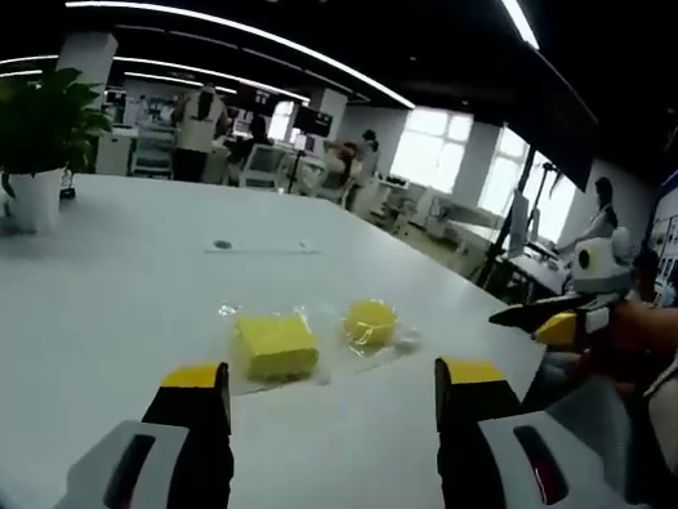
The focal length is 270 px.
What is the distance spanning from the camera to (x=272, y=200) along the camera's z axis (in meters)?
1.071

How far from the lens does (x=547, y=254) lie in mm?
1490

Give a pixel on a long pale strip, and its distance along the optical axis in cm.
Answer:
(266,250), 60.8 cm

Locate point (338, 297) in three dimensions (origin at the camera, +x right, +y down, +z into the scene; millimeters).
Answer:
(-1, 81, 517)

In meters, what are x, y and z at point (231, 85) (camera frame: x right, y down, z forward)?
(-2.537, -3.949, 5.187)

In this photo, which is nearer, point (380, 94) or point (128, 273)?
point (128, 273)

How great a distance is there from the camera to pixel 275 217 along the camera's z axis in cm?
86.3

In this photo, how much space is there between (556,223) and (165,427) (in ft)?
15.826

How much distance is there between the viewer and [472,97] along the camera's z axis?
387.7 centimetres

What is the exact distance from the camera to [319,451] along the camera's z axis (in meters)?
0.213

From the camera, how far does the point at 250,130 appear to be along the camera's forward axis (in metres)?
2.786

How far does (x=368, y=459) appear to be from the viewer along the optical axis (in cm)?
21.5

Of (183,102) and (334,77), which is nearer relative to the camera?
(183,102)

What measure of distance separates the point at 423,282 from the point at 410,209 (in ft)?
14.299

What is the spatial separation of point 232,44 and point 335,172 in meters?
3.885

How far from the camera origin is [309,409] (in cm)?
26.2

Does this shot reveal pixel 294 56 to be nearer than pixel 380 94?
Yes

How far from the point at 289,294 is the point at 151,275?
243mm
